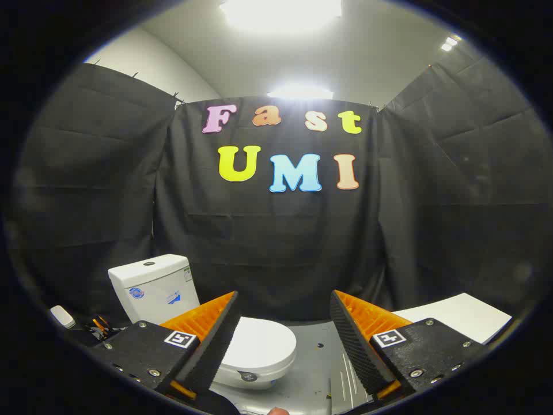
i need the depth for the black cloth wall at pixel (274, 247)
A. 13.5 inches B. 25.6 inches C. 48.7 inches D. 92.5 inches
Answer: C.
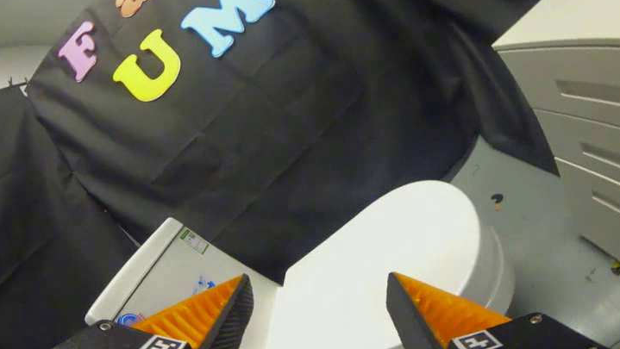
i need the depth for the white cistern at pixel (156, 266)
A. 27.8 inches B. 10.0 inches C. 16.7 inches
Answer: C.
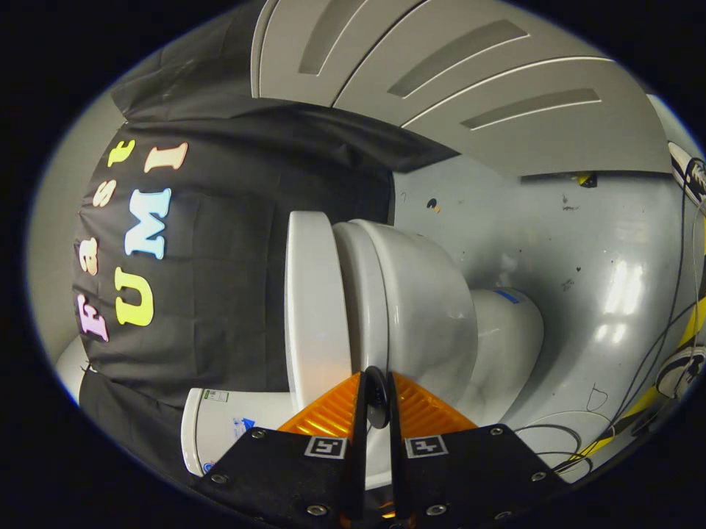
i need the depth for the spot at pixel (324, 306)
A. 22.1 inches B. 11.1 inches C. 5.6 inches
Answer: C.
